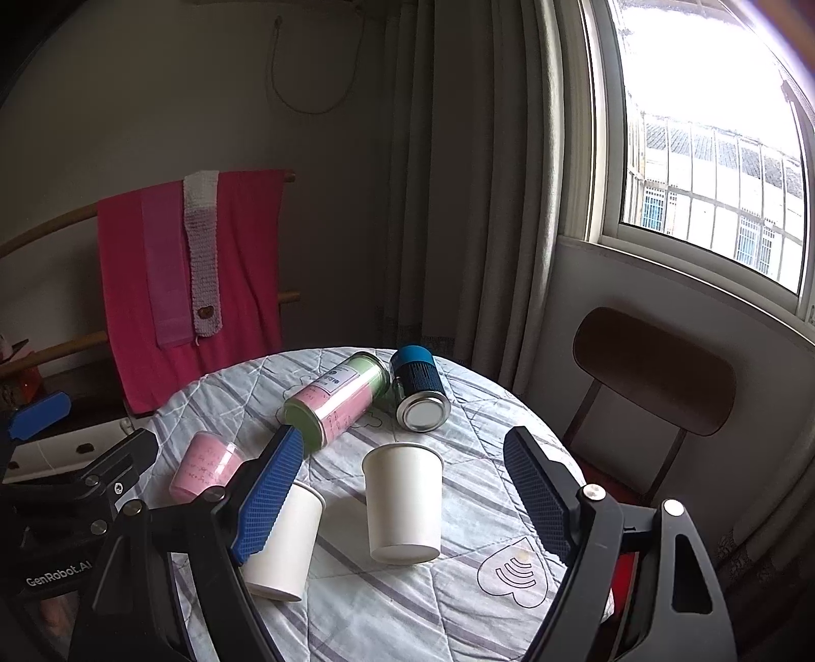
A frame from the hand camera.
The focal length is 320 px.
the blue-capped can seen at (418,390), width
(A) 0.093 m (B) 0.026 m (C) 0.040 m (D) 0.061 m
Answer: D
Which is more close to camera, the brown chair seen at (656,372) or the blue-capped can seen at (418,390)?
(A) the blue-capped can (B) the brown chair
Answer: A
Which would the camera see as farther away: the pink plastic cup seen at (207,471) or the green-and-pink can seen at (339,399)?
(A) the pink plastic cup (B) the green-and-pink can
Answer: B
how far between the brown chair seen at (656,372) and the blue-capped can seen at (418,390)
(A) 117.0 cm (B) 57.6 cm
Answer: B
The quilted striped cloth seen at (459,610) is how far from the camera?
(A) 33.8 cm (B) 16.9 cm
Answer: B
